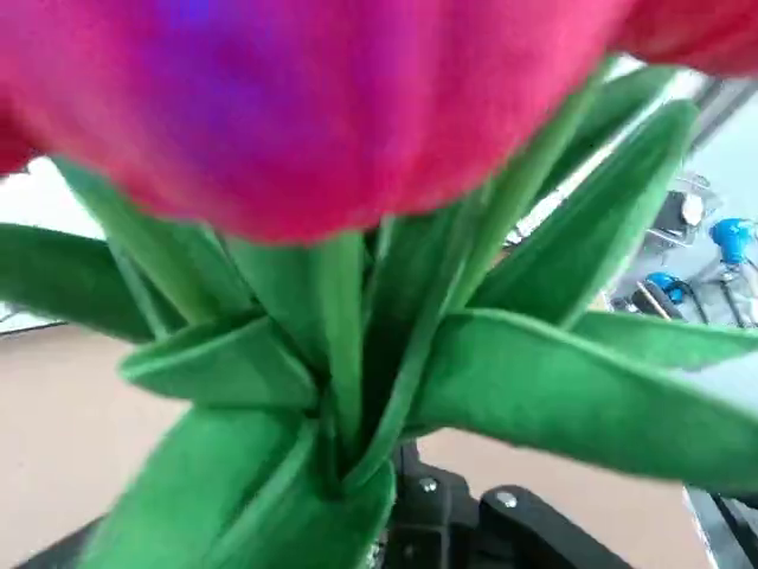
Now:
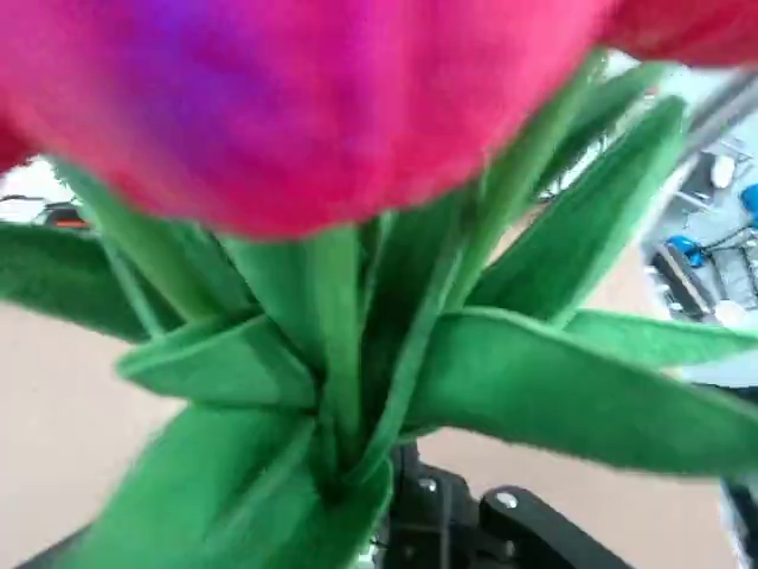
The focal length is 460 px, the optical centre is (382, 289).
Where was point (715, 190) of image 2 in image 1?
[687, 226]
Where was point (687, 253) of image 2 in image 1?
[667, 289]
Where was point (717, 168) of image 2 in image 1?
[686, 206]
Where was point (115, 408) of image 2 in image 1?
[75, 478]
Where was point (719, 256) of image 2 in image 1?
[699, 291]
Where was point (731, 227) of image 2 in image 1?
[707, 261]
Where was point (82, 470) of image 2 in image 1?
[35, 548]
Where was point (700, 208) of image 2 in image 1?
[674, 244]
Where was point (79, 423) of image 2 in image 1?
[36, 497]
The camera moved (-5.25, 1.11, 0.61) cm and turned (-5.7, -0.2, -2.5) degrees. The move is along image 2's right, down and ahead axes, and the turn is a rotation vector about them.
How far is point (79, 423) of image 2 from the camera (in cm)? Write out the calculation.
In image 1: (36, 497)
Lens distortion: small
Without the rotation = (36, 497) rotated by (5.7, 0.2, 2.5) degrees = (44, 429)
Disparity in x = 44 − 79 = -35 px
Pixels from centre = 44 − 382 = -338 px
Depth = (focal length × move right − pixels from centre × move ahead) / disparity = (460 × (-5.25) − (-338) × 0.61) / (-35) = (-2415 − (-206.18)) / (-35) = -2208.82 / (-35) = 63.1 cm
